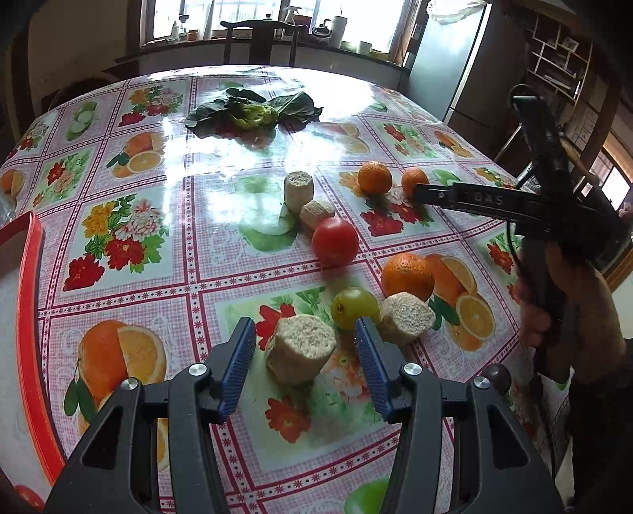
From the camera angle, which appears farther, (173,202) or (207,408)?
(173,202)

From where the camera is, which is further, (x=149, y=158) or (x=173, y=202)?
(x=149, y=158)

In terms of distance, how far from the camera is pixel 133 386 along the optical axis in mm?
61

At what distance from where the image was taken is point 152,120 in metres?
0.241

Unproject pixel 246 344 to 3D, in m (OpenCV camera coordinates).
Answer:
(-0.026, 0.038, 0.101)

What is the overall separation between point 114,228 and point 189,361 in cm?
12.7

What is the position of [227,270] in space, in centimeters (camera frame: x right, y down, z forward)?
(-4.9, 0.7, 15.1)

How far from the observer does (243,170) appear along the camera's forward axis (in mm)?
216

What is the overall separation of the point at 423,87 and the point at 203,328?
177.0cm

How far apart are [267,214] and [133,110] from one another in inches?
11.23

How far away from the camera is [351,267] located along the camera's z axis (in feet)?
0.559

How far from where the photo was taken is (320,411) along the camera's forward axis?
108mm

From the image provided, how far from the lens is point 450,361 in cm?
13.6

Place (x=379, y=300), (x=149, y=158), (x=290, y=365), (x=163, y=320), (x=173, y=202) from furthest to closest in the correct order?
1. (x=149, y=158)
2. (x=173, y=202)
3. (x=379, y=300)
4. (x=163, y=320)
5. (x=290, y=365)

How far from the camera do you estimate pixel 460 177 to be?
0.916ft

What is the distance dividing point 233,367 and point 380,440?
0.301 feet

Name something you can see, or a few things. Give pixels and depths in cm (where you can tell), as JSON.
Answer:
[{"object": "green grape-like fruit", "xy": [354, 303], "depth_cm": 12.9}, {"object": "red-rimmed tray", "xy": [28, 301]}, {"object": "red tomato", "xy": [335, 242], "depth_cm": 15.1}, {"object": "beige corn-cob chunk", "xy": [300, 348], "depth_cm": 9.4}, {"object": "dark plum", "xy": [497, 378], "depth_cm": 11.0}]

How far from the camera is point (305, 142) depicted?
0.876 ft
